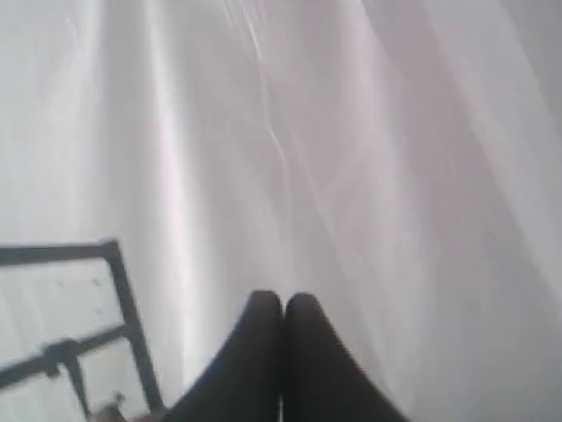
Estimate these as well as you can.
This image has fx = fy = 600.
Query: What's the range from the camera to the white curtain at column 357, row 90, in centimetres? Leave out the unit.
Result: 66.2
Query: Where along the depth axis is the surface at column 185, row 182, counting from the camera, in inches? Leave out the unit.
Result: 27.2
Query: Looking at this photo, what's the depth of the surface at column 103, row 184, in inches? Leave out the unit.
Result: 28.9
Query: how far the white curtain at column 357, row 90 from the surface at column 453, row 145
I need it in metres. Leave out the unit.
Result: 0.119
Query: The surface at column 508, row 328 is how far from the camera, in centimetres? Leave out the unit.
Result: 62.5
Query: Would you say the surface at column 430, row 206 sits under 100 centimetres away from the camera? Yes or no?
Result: Yes.
